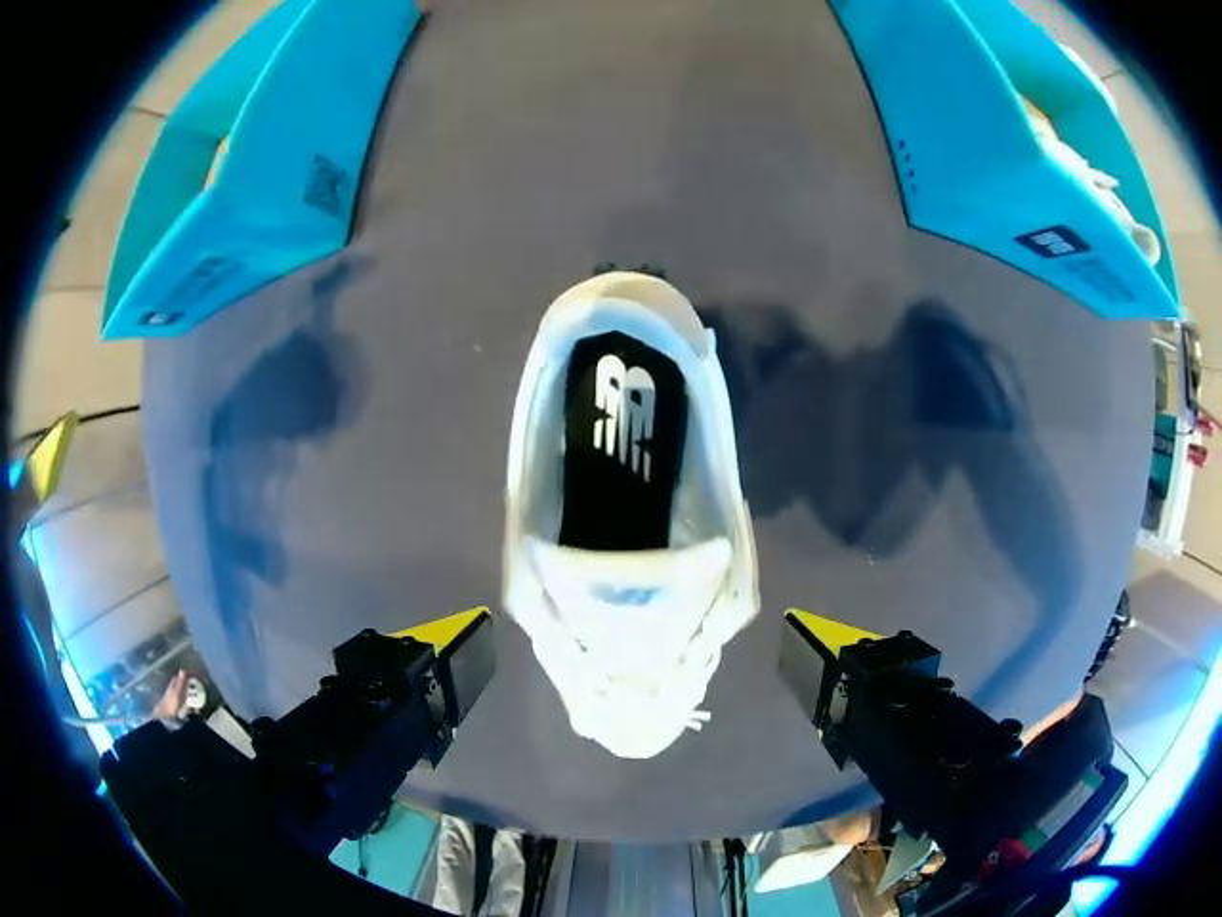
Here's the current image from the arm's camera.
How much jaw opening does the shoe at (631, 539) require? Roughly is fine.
Approximately 4 inches.

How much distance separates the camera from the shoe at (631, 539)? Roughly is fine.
Approximately 8 inches.

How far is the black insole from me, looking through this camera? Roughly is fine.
Approximately 7 inches.

